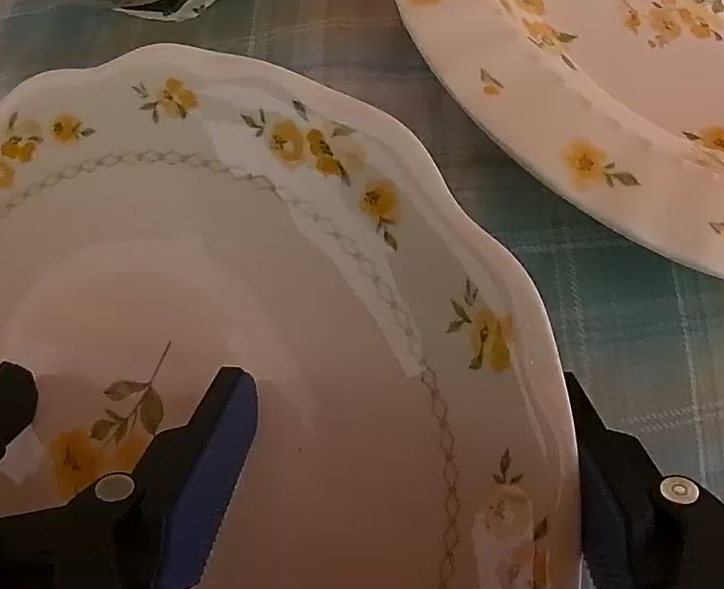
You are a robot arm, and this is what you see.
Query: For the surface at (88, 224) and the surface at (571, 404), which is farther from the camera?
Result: The surface at (88, 224).
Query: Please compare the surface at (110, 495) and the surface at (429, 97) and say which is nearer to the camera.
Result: Pretty sure it's the surface at (110, 495).
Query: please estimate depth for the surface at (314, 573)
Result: I'd estimate 11.0 cm.
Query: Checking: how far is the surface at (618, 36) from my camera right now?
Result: Maybe 14.4 cm.
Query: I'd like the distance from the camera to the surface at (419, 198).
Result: 10.2 cm or so.
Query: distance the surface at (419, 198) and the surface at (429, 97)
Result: Around 6.2 cm, point to point.
